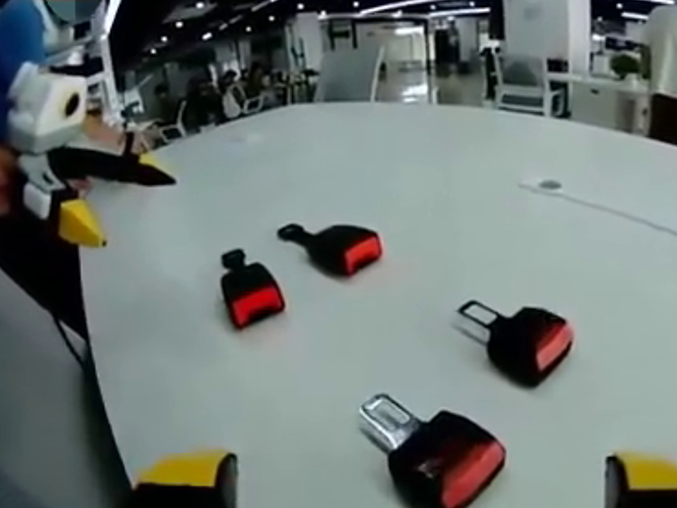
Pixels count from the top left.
In camera coordinates, the spot at pixel x=320, y=98 has a depth of 6.0 ft.
A string stretched from the spot at pixel x=377, y=290 to the spot at pixel x=499, y=87 would measure 9.8 ft.
The spot at pixel x=199, y=398 appears at a camera distance of 0.9 ft.
The spot at pixel x=630, y=437 has a depth from the camera of 0.5 ft.
The spot at pixel x=186, y=26 is at a depth of 18.7 ft.
A straight line from the spot at pixel x=186, y=26 to the spot at pixel x=320, y=98 would be 19.1 ft long.
From the lens, the spot at pixel x=377, y=290 is about 1.1 ft away.
Relative to the camera, the spot at pixel x=217, y=81 sits at a depth of 18.8 ft.
